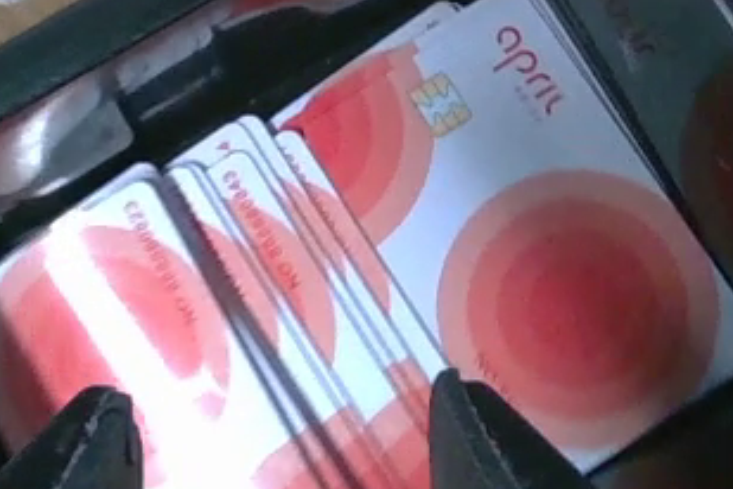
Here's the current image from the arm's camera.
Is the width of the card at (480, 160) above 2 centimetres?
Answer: yes
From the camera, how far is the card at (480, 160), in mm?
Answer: 185
